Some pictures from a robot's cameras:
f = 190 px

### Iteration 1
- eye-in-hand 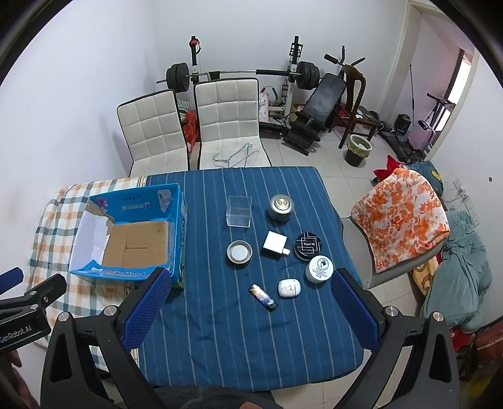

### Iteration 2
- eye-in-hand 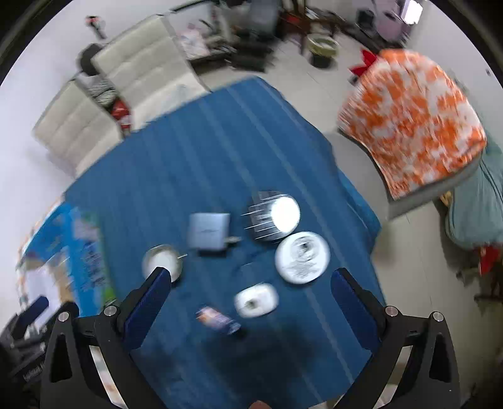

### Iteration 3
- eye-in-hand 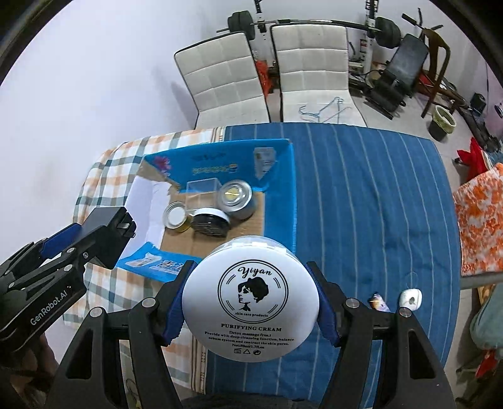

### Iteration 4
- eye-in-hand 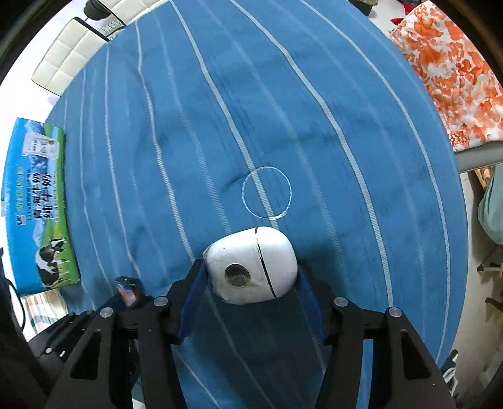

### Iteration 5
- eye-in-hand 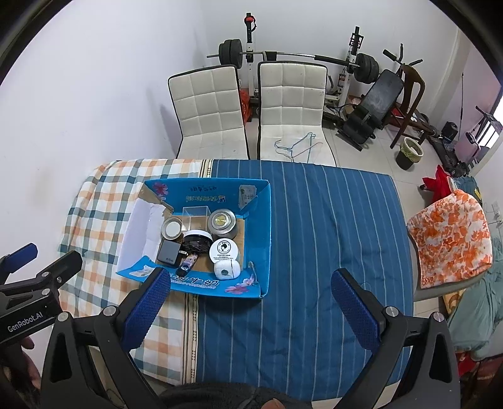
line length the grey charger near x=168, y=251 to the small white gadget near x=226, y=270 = 7 in
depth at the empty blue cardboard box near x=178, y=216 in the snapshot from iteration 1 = 17 in
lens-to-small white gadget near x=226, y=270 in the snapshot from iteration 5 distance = 16 in
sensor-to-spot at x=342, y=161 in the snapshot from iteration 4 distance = 5 in
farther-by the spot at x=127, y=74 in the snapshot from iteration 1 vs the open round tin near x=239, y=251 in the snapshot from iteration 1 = 22 in
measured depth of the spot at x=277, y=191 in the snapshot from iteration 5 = 22 in
